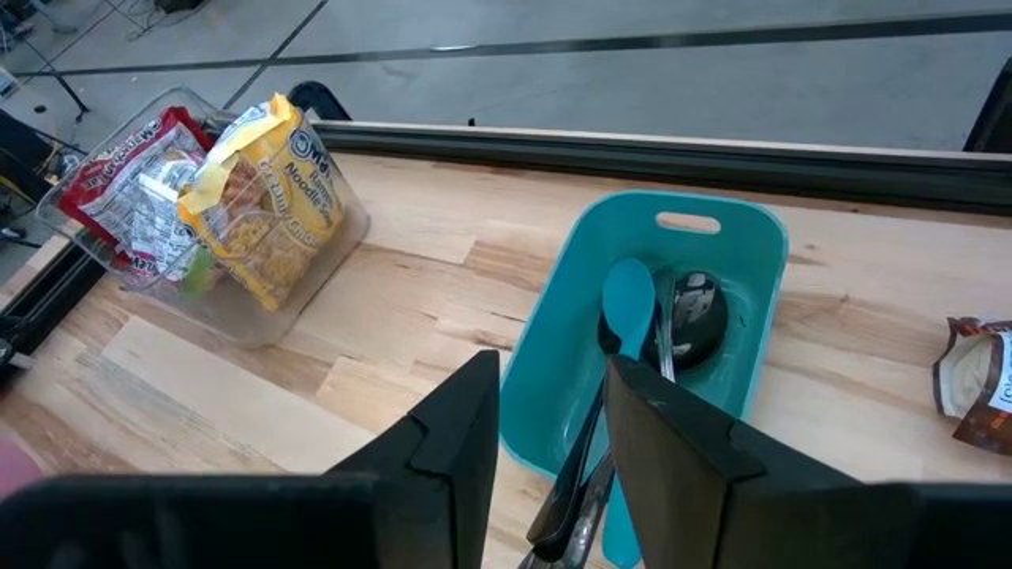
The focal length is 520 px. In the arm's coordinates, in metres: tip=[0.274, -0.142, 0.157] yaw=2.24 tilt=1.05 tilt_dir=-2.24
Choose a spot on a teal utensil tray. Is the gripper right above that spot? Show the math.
Teal utensil tray: pixel (687, 231)
Spot straight below the gripper: (662, 535)
Gap right in the picture ~ 0.042 m
Gap up in the picture ~ 0.142 m
Picture right, in the arm's axes = (cos(yaw), sin(yaw)) = (cos(2.24), sin(2.24)) = (-0.620, 0.784)
Picture up, in the arm's axes = (-sin(yaw), cos(yaw)) = (-0.784, -0.620)
Move = gap right * picture right + gap up * picture up = 0.042 * (-0.620, 0.784) + 0.142 * (-0.784, -0.620) = (-0.137, -0.055) m
Goal = tip + move = (0.274, -0.142) + (-0.137, -0.055) = (0.137, -0.197) m
Distance to move = sqrt((-0.137)**2 + (-0.055)**2) = 0.148 m
Lined up (within 0.02 m)? 0.148 >= 0.02, so no
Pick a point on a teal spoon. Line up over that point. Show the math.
Teal spoon: pixel (626, 301)
Spot straight below the gripper: (662, 535)
Gap right in the picture ~ 0.004 m
Gap up in the picture ~ 0.117 m
Picture right, in the arm's axes = (cos(yaw), sin(yaw)) = (cos(2.24), sin(2.24)) = (-0.620, 0.784)
Picture up, in the arm's axes = (-sin(yaw), cos(yaw)) = (-0.784, -0.620)
Move = gap right * picture right + gap up * picture up = 0.004 * (-0.620, 0.784) + 0.117 * (-0.784, -0.620) = (-0.094, -0.069) m
Goal = tip + move = (0.274, -0.142) + (-0.094, -0.069) = (0.180, -0.211) m
Distance to move = sqrt((-0.094)**2 + (-0.069)**2) = 0.117 m
Lined up to begin with (within 0.02 m)? 0.117 >= 0.02, so no
